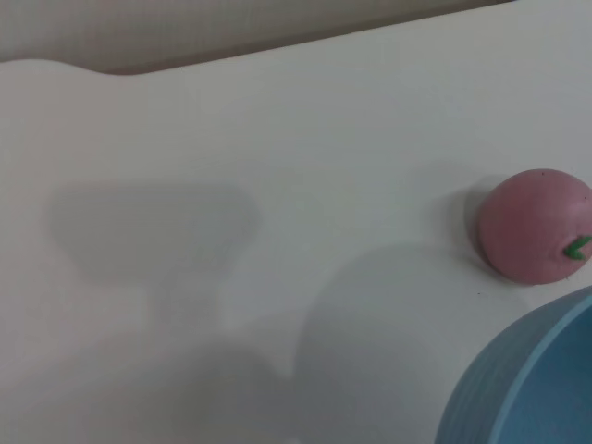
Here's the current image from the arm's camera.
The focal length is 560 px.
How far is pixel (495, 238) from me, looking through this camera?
12.2 inches.
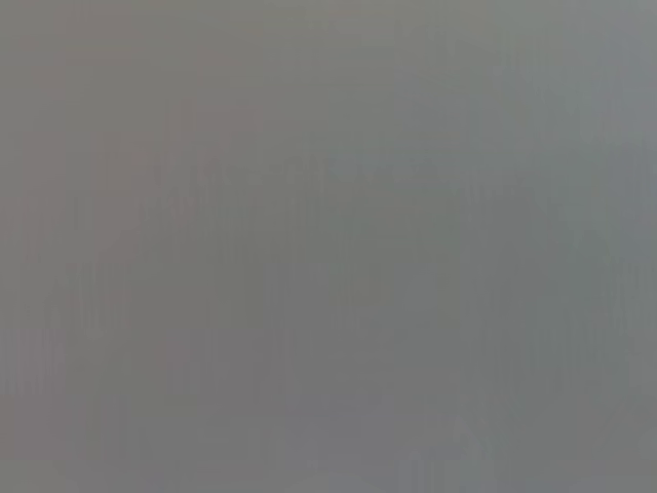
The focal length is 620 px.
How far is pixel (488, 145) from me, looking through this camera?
16.4 inches.
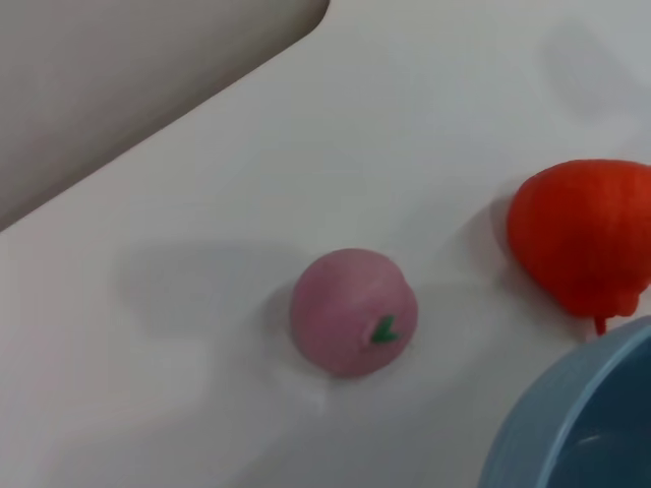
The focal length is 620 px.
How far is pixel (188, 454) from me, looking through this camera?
12.0 inches.
